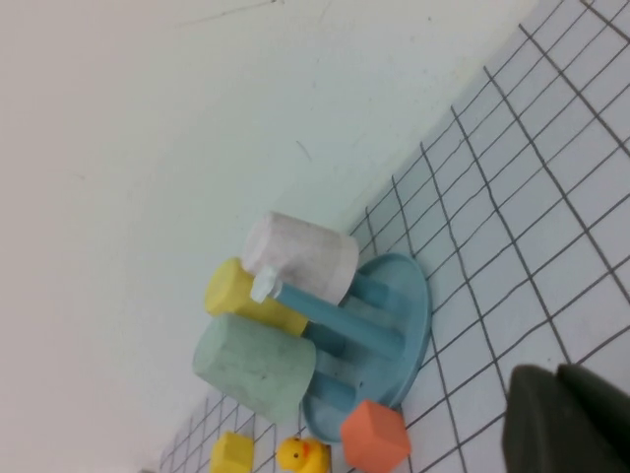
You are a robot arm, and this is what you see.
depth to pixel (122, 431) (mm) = 816
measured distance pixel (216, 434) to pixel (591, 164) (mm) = 502
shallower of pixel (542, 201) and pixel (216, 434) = pixel (542, 201)
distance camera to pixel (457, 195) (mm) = 478
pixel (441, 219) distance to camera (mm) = 483
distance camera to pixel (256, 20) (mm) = 510
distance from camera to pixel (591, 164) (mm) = 374
